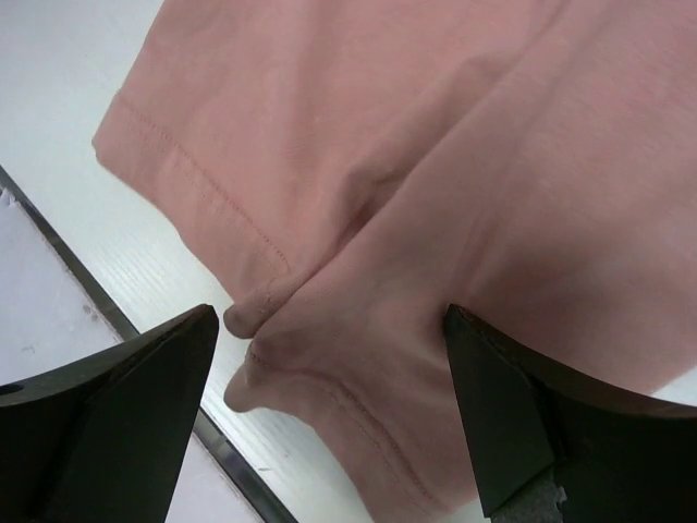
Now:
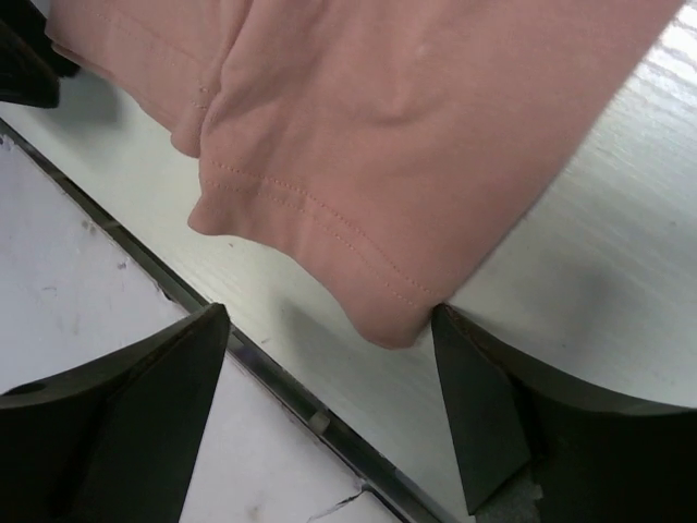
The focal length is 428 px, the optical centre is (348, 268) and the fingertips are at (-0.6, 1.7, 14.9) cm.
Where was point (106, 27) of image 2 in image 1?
[161, 159]
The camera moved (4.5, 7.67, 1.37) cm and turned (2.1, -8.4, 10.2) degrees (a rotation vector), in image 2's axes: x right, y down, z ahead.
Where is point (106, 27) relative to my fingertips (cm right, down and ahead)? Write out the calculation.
In image 1: (161, 159)
Lens distortion: small
With the camera's turn undone = (161, 159) rotated by (-2.1, 8.4, -10.2) degrees = (219, 208)
Disparity in y = 208 - 27 = 181 px
Pixels from centre = 208 - 268 = -60 px
Depth = (focal length * move down - pixels from centre * move ahead) / disparity = (428 * 7.67 - (-60) * 1.37) / 181 = (3282.76 - (-82.2)) / 181 = 3364.96 / 181 = 18.6 cm
Right of the camera ~ -10.7 cm
Down from the camera ~ -10.6 cm
Offset = (right, down, depth) - fingertips = (-10.7, -10.6, 18.6) - (-0.6, 1.7, 14.9) = (-10.1, -12.3, 3.7) cm
Is that point where the fingertips would close? no
